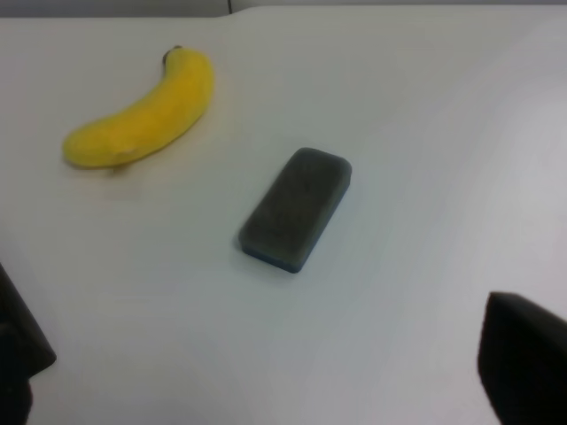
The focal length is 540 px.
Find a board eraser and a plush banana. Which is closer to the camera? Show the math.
Board eraser: at (297, 208), depth ≈ 43.4 cm
Plush banana: at (143, 110), depth ≈ 48.9 cm
Comparison: 43.4 < 48.9
Closer: board eraser
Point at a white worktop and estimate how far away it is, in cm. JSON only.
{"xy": [425, 133], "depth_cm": 50.3}
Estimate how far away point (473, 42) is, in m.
0.582
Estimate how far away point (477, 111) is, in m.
0.519
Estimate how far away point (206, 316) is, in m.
0.400
